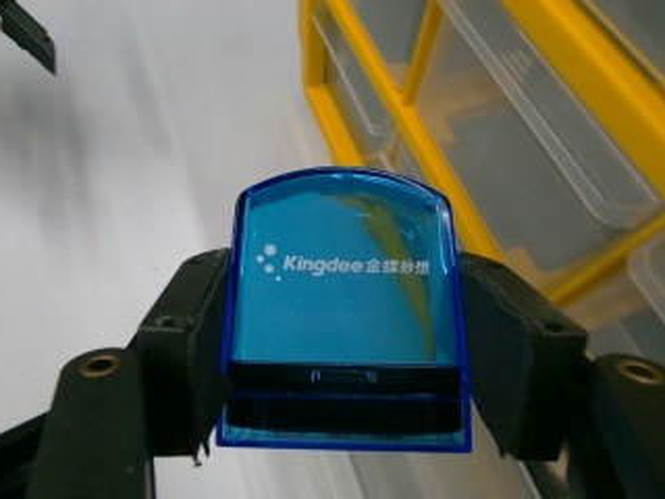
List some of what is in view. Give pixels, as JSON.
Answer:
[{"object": "blue translucent box", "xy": [343, 312]}]

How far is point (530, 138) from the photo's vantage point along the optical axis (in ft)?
0.550

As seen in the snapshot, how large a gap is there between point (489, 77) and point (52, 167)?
0.335 metres

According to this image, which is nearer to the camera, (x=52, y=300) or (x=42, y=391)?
(x=42, y=391)

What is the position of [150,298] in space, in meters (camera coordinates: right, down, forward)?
(-0.128, 0.034, 0.307)

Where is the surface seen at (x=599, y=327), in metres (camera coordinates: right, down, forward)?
(0.092, 0.027, 0.164)

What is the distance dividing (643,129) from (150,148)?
1.116 feet

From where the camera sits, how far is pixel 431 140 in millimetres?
228

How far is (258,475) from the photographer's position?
0.264 metres

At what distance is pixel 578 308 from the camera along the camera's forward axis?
0.169 m

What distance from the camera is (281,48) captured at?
42.2cm

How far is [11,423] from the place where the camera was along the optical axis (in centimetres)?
26.5

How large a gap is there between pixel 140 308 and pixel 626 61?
0.291 metres

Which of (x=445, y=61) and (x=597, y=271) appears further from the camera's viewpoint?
(x=445, y=61)

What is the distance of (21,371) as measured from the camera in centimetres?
27.9

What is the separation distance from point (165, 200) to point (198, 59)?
0.156 meters

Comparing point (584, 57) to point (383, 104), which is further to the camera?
point (383, 104)

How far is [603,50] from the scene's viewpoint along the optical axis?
12.4 centimetres
